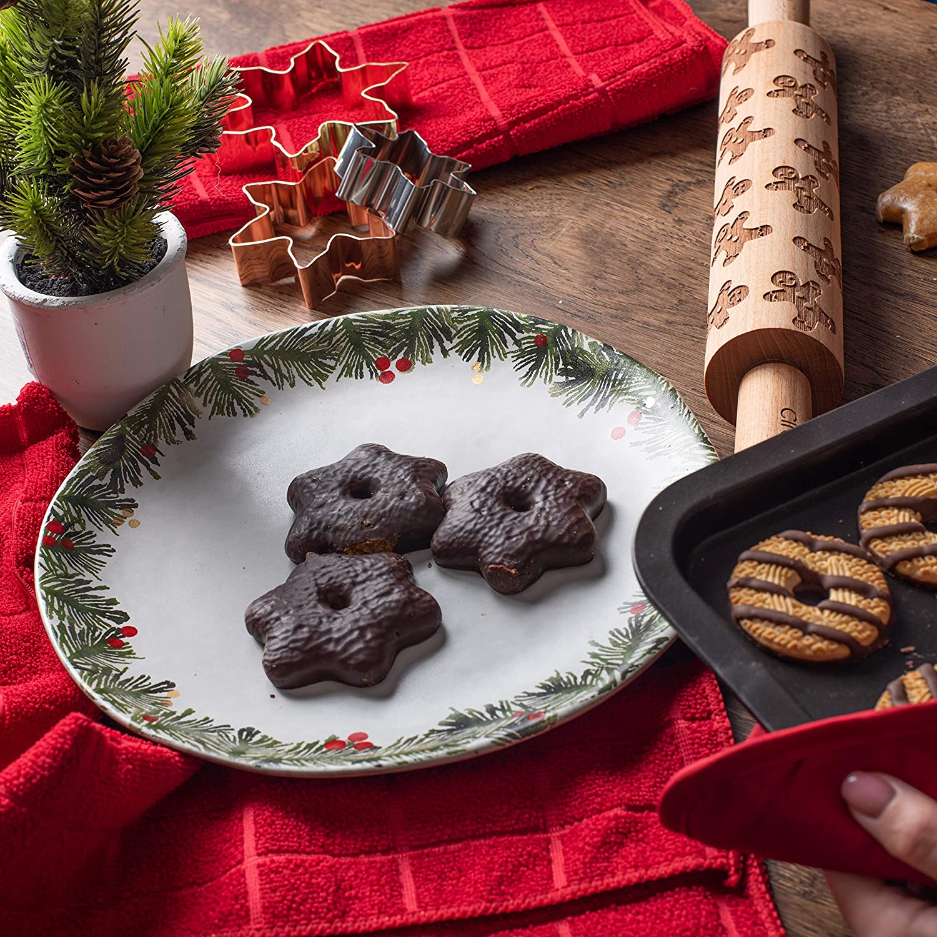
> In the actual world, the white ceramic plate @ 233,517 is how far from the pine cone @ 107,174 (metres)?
0.145
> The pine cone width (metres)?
0.028
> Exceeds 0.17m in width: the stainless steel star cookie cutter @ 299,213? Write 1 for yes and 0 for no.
0
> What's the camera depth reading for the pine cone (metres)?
0.605
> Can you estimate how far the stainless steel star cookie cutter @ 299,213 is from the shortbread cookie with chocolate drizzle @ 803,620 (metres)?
0.379
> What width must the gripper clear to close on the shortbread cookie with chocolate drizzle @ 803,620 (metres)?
0.056
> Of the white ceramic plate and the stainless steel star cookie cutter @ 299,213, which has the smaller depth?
white ceramic plate
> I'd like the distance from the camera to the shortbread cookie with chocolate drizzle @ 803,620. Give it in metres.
0.529
